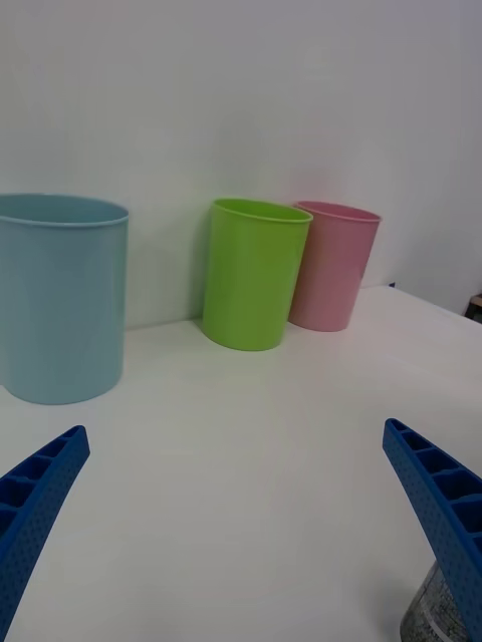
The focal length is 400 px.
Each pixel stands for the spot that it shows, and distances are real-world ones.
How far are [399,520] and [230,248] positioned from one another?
0.411 meters

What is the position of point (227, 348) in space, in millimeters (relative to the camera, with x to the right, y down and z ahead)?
(-20, 43, 660)

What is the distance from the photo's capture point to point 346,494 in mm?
412

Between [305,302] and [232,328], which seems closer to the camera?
[232,328]

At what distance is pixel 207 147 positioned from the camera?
61.3 cm

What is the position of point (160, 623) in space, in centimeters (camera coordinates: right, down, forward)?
(-5.7, 21.6, 28.0)

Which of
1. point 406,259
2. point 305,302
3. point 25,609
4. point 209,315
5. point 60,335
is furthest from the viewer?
point 406,259

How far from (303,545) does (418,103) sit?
2.958ft

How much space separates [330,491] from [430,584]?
0.495 ft

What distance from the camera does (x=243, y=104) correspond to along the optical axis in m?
0.617

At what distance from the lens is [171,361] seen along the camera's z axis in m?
0.598

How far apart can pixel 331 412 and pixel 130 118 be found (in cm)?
48.4

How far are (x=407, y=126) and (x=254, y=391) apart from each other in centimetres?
70.5

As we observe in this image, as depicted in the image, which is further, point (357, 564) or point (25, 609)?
point (357, 564)

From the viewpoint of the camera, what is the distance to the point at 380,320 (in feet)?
2.851

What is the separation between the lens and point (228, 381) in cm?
57.1

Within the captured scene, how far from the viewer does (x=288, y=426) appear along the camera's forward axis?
0.498 meters

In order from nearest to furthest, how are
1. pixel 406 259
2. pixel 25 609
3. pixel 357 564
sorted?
pixel 25 609 < pixel 357 564 < pixel 406 259

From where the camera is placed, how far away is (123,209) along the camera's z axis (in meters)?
0.495

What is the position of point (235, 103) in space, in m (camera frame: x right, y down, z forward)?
(-0.006, -0.340, 0.608)

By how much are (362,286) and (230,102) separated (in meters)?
0.608

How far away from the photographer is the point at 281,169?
2.347 ft

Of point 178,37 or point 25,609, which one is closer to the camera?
point 25,609
